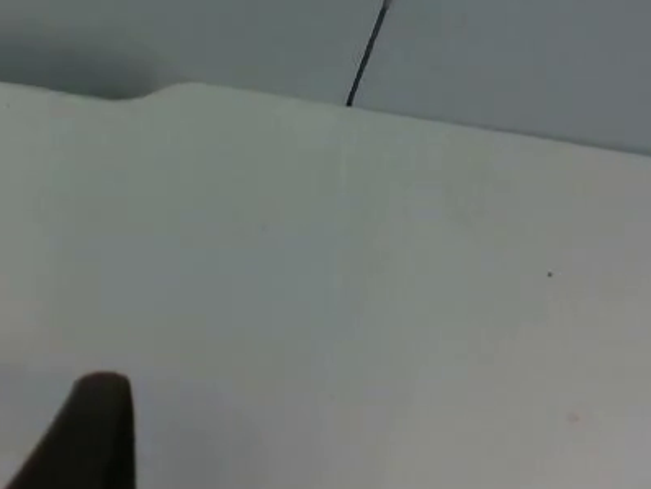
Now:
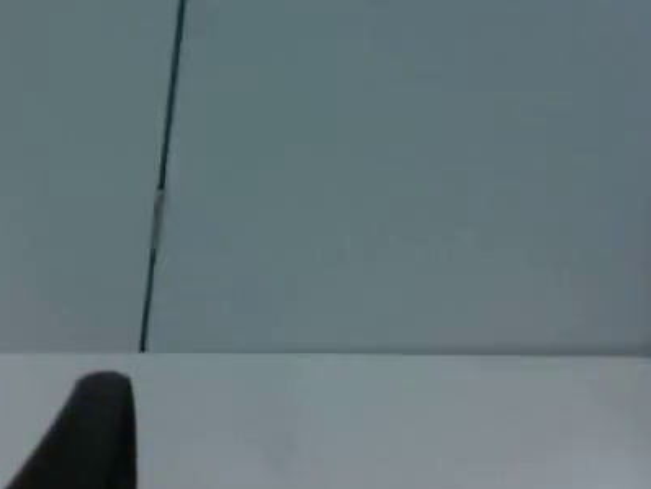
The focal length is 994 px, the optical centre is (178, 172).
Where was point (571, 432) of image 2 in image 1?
out of view
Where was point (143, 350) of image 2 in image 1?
[349, 104]
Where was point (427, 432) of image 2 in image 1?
[613, 220]
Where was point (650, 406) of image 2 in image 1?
out of view
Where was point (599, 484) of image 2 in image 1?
out of view
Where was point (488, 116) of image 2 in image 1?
out of view
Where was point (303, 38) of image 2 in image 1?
out of view
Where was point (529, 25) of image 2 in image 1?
out of view
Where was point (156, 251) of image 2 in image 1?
[387, 6]
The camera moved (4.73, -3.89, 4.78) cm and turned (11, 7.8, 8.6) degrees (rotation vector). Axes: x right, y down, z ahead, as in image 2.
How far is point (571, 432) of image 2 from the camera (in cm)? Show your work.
Match in image 1: out of view, so can't triangulate
Depth ≈ 62.7 cm
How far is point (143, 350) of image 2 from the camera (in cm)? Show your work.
Match in image 1: (349, 104)
Lens distortion: small
Corrected for the turn = (349, 104) rotated by (-11, -7.8, -8.6) degrees = (215, 280)
Shift in x = 215 − 143 = 72 px
Pixels from centre = 215 − 178 = 37 px
Depth = (focal length × move right − pixels from centre × move ahead) / shift = (994 × 4.73 − 37 × 4.78) / 72 = (4701.62 − 176.86) / 72 = 4524.76 / 72 = 62.8 cm
